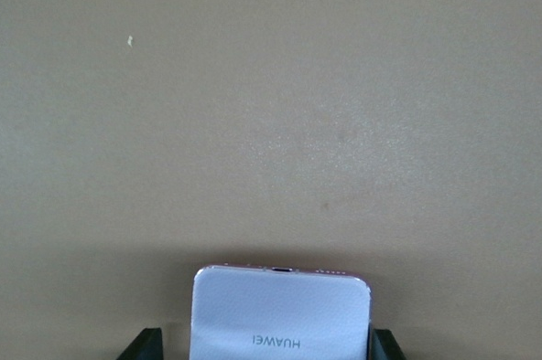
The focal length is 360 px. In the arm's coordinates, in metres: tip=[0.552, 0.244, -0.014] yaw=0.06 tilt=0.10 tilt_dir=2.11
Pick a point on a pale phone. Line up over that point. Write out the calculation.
Pale phone: at (279, 347)
Where the gripper would land: (267, 337)
Error right in the image ≈ 0.007 m
Error up in the image ≈ 0.003 m
Image right, in the arm's axes = (cos(yaw), sin(yaw)) = (cos(0.06), sin(0.06)) = (0.998, 0.060)
Image up, in the arm's axes = (-sin(yaw), cos(yaw)) = (-0.060, 0.998)
Move = error right * image right + error up * image up = 0.007 * (0.998, 0.060) + 0.003 * (-0.060, 0.998) = (0.007, 0.003) m
New position = tip + move = (0.552, 0.244) + (0.007, 0.003) = (0.559, 0.247) m
Distance to move = sqrt(0.007^2 + 0.003^2) = 0.008 m
Lined up to begin with (within 0.02 m)? 0.008 < 0.02, so yes
